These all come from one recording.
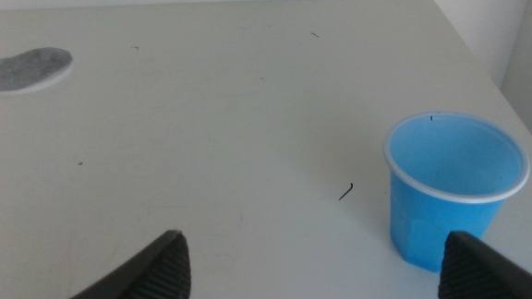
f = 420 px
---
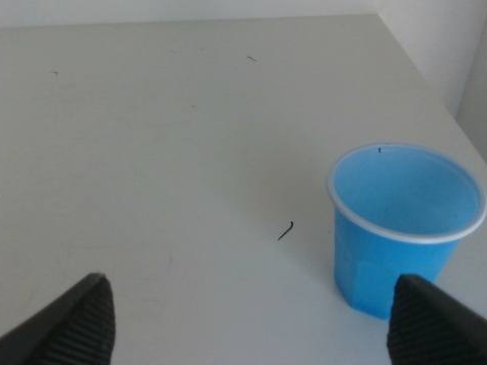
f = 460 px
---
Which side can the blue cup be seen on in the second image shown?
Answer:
Right.
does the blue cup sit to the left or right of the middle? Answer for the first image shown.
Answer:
Right.
